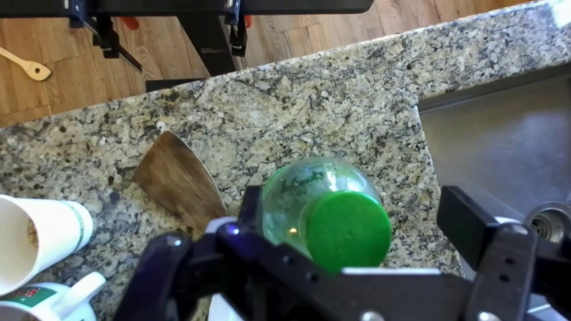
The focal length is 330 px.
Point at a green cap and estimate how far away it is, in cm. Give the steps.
Pixel: (348, 235)
Edges: (306, 236), (390, 223)
Size in the image = √((390 − 306)² + (236 − 223)²) = 85 px
Physical size ≈ 4.0 cm
Distance = focal length × physical size / size in the image = 330 × 4.0 / 85 = 15.5 cm
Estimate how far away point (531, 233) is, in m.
0.114
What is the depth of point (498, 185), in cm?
59.7
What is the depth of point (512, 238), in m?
0.110
